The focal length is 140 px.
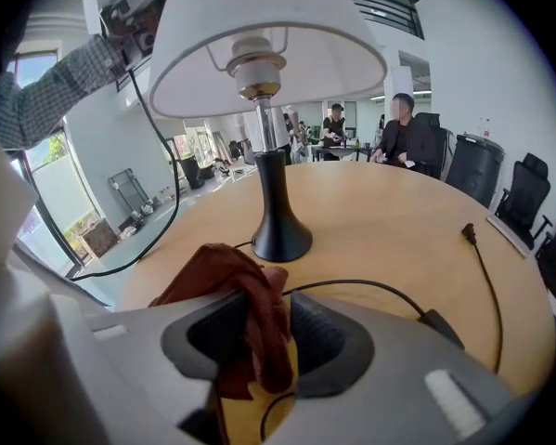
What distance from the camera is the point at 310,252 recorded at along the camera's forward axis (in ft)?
0.61

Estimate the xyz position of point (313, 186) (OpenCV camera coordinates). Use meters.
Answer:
(0.098, -0.100, 0.376)

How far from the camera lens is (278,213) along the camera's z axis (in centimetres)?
18.1

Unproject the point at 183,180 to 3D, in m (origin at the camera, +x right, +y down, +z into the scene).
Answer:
(-3.010, -1.354, 3.834)

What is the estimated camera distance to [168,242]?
0.24 meters

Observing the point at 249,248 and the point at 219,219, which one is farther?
the point at 219,219

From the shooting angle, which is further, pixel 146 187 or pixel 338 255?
pixel 146 187

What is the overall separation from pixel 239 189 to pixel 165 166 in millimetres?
4177

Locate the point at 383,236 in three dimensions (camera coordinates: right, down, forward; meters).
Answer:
(0.163, 0.021, 0.189)

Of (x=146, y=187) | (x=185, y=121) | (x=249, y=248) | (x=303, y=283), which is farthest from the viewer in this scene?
(x=185, y=121)

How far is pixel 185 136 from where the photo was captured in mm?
3841

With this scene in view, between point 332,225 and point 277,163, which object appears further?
point 332,225

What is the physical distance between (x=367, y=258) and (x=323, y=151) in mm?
2437

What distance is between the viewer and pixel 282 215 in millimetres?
182

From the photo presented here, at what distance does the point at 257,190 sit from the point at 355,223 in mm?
275

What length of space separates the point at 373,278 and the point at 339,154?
2450 mm

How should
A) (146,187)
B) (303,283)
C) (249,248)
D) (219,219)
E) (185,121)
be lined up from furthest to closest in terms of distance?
(185,121), (146,187), (219,219), (249,248), (303,283)

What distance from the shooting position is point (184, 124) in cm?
369.2

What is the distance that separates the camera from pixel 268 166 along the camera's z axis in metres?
0.15

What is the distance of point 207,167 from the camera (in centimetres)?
454.9

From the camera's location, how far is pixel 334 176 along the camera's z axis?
1.396ft

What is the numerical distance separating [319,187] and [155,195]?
397.1 cm

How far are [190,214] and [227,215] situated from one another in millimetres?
126
